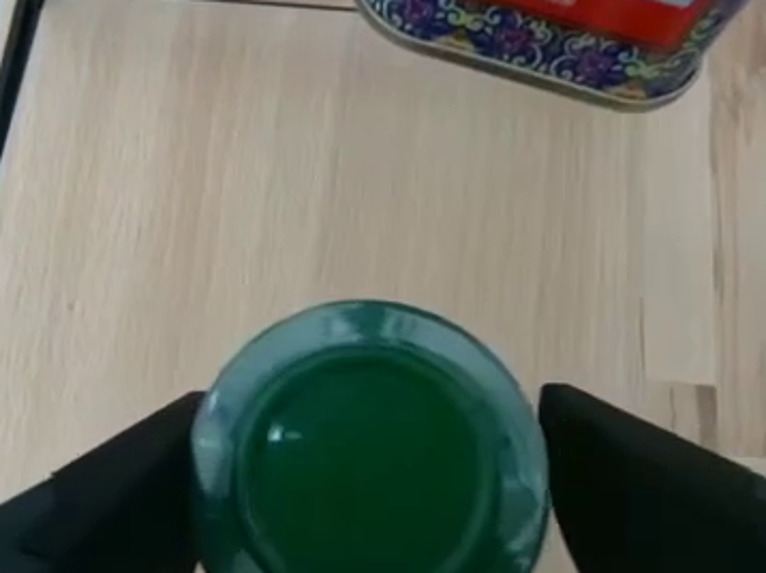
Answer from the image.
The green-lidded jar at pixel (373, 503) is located 1.2 inches from the end effector's fingertips.
